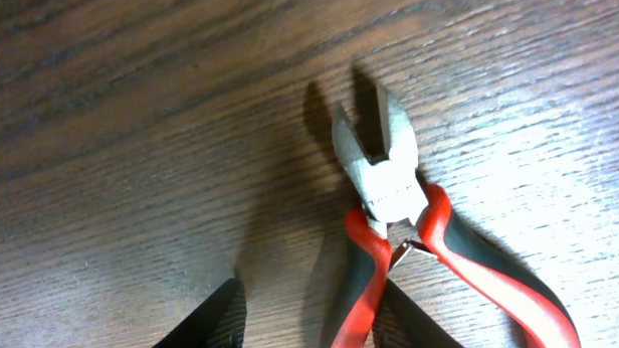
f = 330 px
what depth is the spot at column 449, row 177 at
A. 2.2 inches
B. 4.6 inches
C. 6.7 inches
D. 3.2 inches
D

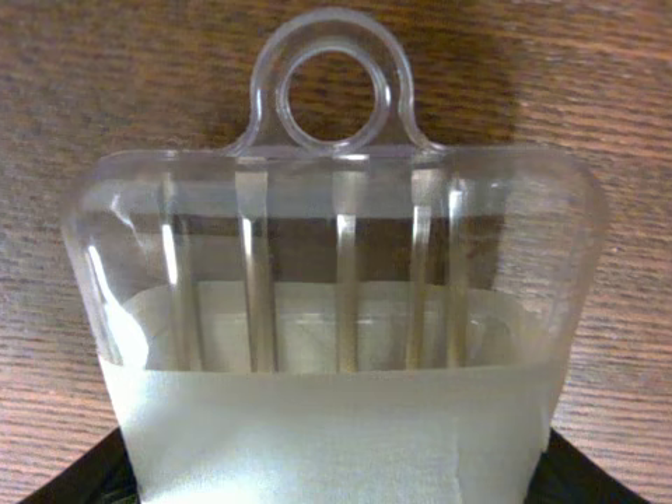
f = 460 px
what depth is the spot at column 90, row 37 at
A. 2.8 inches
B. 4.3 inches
A

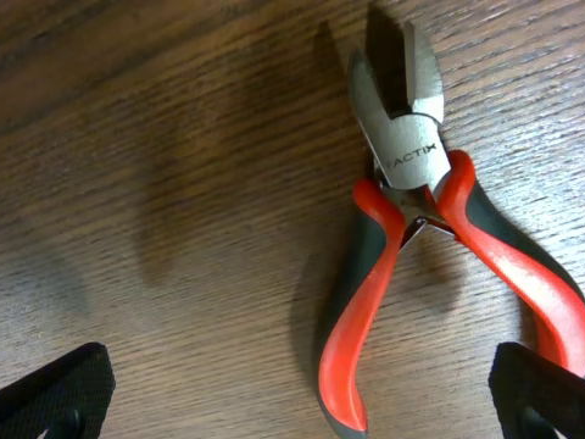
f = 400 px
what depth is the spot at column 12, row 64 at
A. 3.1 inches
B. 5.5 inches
A

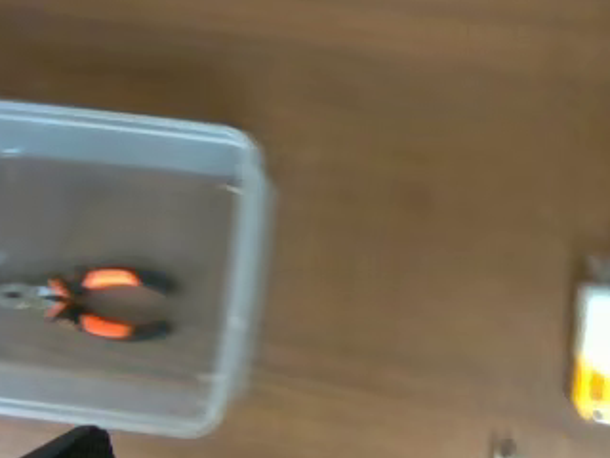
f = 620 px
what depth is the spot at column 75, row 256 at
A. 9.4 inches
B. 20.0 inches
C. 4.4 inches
B

